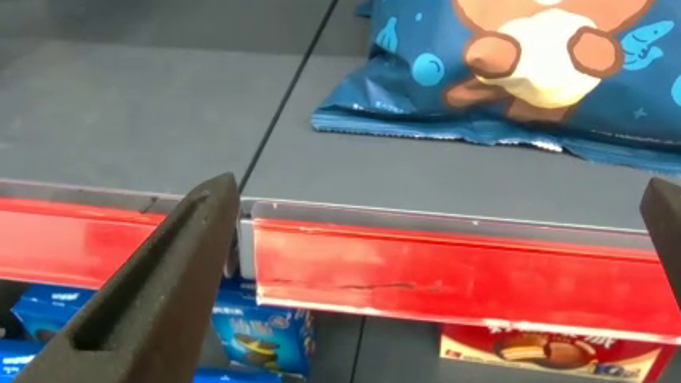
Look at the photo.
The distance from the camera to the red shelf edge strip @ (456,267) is 22.9 cm.
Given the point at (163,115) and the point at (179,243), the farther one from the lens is the point at (163,115).
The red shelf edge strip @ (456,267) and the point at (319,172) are 7.9 cm apart.
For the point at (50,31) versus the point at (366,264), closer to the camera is the point at (366,264).
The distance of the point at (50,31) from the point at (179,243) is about 36.7 cm.
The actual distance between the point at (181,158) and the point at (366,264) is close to 10.8 cm.
